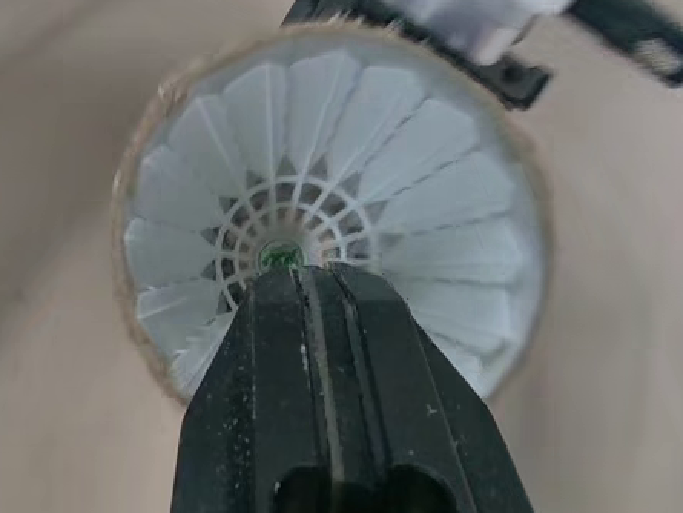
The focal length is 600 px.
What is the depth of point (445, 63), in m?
0.100
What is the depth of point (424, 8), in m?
0.127
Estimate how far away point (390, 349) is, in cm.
6.7
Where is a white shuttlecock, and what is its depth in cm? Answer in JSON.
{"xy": [413, 178], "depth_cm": 11.1}
